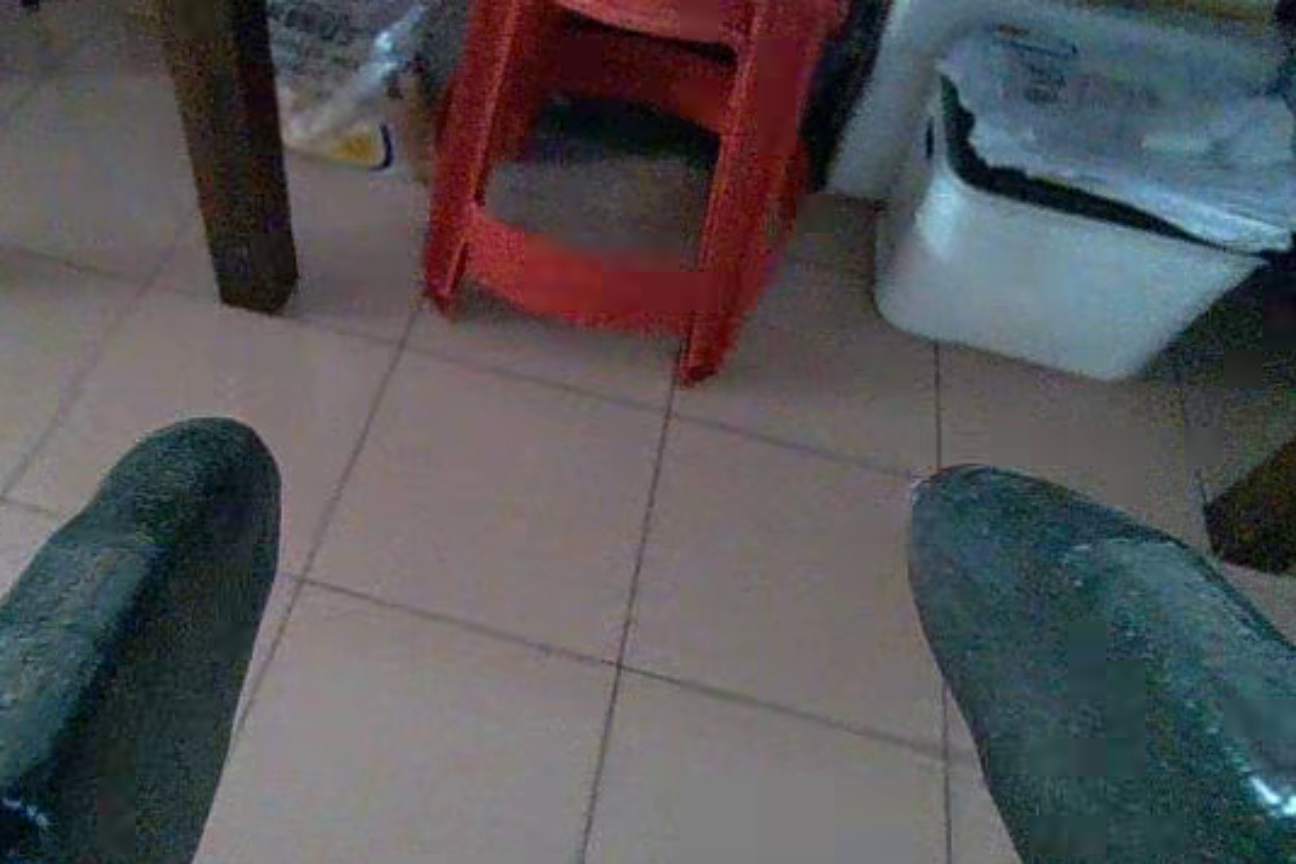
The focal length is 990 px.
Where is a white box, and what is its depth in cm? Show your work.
Position in the image: (991, 270)
Endpoints: (894, 193), (1170, 341)
Size in the image = √((1170 − 894)² + (341 − 193)²) = 313 px
True size ≈ 31.0 cm
Distance from the camera = focal length × true size ÷ size in the image = 990 × 31.0 ÷ 313 = 98.1 cm
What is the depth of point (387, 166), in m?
1.117
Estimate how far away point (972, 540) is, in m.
0.088
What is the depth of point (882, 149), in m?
1.132
